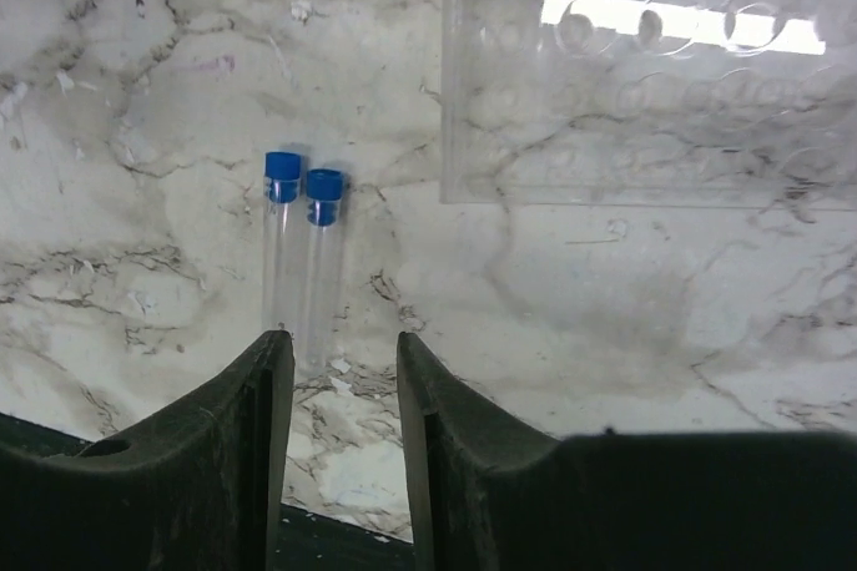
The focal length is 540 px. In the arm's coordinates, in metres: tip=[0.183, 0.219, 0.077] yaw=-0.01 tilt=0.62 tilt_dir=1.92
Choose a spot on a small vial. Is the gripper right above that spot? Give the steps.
Small vial: at (324, 190)
Spot straight below the gripper: (388, 277)
Gap right in the picture ≈ -0.020 m
Gap up in the picture ≈ 0.034 m
Picture right, in the arm's axes = (cos(yaw), sin(yaw)) = (cos(-0.01), sin(-0.01)) = (1.000, -0.010)
Picture up, in the arm's axes = (-sin(yaw), cos(yaw)) = (0.010, 1.000)
Move = gap right × picture right + gap up × picture up = -0.020 × (1.000, -0.010) + 0.034 × (0.010, 1.000) = (-0.020, 0.034) m
Goal = tip + move = (0.183, 0.219) + (-0.020, 0.034) = (0.163, 0.253) m
Length of the move = √((-0.020)² + 0.034²) = 0.039 m
Lined up (within 0.02 m)? 0.039 ≥ 0.02, so no
